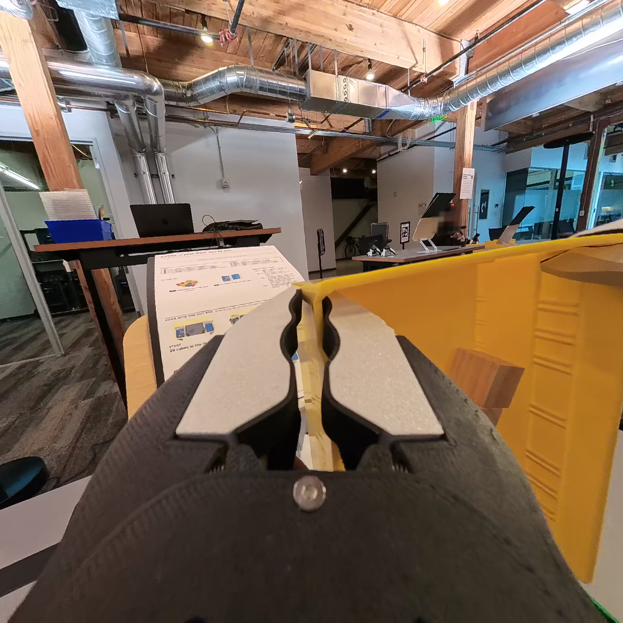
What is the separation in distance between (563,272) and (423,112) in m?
4.736

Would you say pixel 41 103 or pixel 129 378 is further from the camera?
pixel 41 103

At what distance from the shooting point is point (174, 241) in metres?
1.503

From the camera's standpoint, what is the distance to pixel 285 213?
4.795 meters

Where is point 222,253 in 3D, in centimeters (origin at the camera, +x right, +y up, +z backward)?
(-21.4, 13.9, -62.9)

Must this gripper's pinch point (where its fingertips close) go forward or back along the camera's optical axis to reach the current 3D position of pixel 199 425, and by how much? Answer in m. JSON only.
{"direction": "back", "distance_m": 0.078}

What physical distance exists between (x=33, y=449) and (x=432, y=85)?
610.2 centimetres

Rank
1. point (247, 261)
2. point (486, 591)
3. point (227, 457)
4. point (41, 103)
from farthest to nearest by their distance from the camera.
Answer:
point (41, 103) → point (247, 261) → point (227, 457) → point (486, 591)

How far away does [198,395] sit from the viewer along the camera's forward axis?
7.2cm

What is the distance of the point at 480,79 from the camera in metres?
3.198

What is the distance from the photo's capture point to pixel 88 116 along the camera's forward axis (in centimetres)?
291.0

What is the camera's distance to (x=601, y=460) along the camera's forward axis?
17.9cm

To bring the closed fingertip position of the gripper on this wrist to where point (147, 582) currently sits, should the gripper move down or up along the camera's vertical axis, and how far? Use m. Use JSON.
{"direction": "down", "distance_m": 0.051}

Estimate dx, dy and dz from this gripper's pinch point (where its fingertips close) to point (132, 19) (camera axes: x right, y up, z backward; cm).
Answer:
(-138.0, 223.8, -186.8)

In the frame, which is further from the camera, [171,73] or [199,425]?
[171,73]

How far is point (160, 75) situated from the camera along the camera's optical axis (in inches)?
122.72

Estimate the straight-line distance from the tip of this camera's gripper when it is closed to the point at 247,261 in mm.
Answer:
494

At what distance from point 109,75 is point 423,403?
329.4 centimetres

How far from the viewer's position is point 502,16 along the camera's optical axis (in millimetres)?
3125

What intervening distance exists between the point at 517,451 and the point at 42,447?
244.9cm

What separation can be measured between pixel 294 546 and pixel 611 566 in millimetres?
532

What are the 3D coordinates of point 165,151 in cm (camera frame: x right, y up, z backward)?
(-211.8, 233.5, -380.4)

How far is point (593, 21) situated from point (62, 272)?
22.832 feet

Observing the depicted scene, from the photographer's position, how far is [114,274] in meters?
3.553

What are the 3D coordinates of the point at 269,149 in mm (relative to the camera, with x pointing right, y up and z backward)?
(-720, 2782, -4477)

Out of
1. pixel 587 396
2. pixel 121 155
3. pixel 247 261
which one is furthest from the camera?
pixel 121 155

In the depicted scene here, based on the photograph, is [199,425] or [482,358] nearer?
[199,425]
